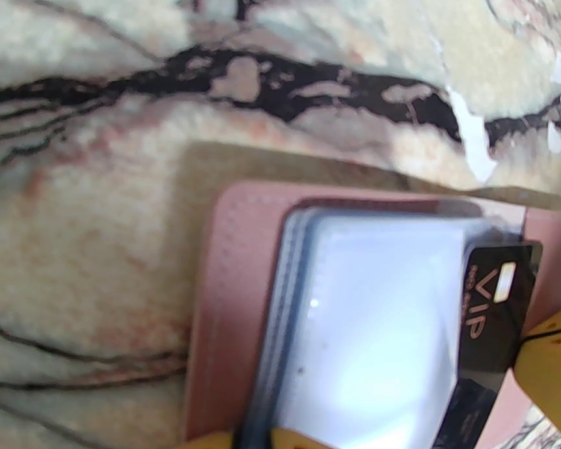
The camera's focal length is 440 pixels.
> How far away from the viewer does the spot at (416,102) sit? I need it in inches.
About 3.9 in from the camera.
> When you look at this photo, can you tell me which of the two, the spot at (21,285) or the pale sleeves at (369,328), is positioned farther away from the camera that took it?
The pale sleeves at (369,328) is more distant.
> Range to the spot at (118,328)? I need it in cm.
7.5 cm.
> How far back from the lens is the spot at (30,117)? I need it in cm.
Roughly 6.1 cm from the viewpoint.
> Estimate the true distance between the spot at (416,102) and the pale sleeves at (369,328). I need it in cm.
It's about 5.4 cm.
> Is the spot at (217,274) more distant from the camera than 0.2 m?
no
